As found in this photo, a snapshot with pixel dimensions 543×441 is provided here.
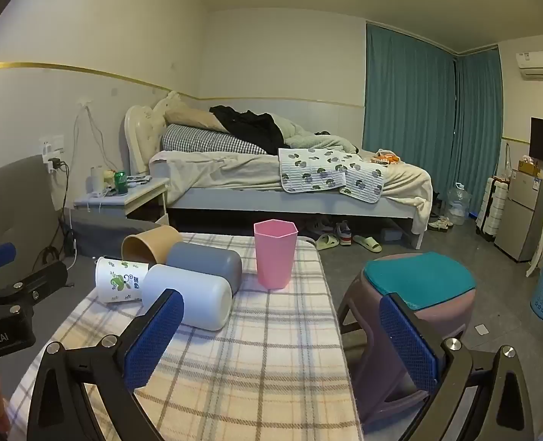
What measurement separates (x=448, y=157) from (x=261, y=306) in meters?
3.721

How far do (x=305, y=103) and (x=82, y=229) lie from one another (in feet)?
8.606

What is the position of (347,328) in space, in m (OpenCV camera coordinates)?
(0.253, 0.363, 0.700)

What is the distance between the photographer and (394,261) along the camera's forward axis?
512 mm

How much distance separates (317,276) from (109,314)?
345mm

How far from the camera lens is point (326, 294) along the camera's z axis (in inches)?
13.48

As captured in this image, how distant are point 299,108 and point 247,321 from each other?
9.079 ft

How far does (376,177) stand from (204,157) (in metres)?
1.104

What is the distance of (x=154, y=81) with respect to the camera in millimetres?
1527

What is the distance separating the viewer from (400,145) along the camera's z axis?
2.705 metres

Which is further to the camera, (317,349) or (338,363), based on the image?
(317,349)

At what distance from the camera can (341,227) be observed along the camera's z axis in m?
1.626

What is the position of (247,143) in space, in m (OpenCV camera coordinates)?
(-0.163, -0.518, 1.512)

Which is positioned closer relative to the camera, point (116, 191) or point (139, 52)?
point (116, 191)

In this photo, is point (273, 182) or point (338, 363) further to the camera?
point (273, 182)

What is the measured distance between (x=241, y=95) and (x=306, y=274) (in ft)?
8.914

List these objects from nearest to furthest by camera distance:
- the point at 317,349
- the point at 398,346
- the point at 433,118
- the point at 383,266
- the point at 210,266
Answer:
1. the point at 398,346
2. the point at 317,349
3. the point at 210,266
4. the point at 383,266
5. the point at 433,118

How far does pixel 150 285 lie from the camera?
0.251 m

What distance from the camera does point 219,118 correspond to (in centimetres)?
160.2

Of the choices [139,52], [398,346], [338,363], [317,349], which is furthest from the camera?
[139,52]

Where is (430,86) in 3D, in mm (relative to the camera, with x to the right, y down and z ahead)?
(2227, -1936, 2354)

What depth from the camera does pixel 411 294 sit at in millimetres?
393

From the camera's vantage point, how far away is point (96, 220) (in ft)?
2.379
